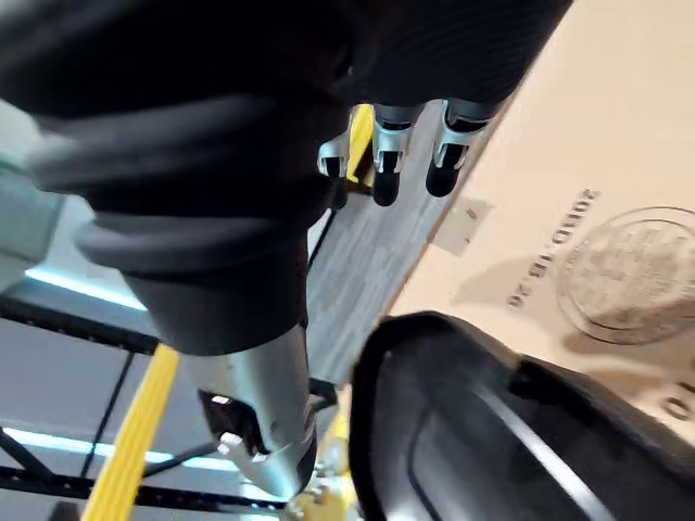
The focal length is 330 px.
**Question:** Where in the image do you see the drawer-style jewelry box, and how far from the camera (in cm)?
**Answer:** no drawer-style jewelry box visible

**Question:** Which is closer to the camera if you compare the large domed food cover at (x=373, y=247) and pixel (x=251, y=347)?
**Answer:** large domed food cover not found

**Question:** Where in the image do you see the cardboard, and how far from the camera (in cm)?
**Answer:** (x=609, y=163), 16.5cm

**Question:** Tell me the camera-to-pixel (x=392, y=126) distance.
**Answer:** 14.5cm

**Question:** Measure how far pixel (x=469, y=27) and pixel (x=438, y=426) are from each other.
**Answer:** 18.2cm

